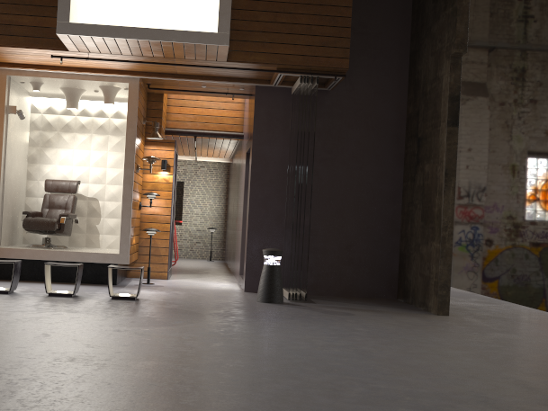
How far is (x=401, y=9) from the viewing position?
39.1 ft

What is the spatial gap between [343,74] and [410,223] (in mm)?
2346

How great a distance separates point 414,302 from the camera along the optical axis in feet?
35.7

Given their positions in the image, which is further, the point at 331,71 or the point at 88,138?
the point at 88,138

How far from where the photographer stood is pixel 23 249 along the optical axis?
11192 millimetres

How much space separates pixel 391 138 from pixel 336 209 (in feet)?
4.38

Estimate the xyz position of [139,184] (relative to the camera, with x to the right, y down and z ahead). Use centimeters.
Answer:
(-211, -32, 1241)

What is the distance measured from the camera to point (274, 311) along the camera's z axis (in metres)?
9.20

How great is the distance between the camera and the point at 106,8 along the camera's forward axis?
429 inches

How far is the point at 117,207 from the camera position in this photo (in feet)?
42.6

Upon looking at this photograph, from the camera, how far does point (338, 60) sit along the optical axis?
1038 cm

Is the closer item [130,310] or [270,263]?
[130,310]

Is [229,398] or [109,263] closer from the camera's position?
[229,398]

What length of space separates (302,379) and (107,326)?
8.51 feet

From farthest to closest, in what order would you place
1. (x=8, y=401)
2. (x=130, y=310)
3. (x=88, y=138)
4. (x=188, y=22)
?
(x=88, y=138) → (x=188, y=22) → (x=130, y=310) → (x=8, y=401)

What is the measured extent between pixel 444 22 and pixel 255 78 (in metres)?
2.74

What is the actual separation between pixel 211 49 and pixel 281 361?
16.1 ft

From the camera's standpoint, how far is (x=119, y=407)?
4119 millimetres

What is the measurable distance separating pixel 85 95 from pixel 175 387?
889 centimetres

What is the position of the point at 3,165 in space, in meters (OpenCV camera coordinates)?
(-3.87, -0.57, 11.29)

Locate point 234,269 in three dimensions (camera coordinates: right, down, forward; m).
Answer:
(-0.75, 1.21, 15.07)

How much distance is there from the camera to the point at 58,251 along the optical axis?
11.2m

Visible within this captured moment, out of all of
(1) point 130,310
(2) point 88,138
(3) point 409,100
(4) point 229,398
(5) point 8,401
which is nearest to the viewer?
(5) point 8,401
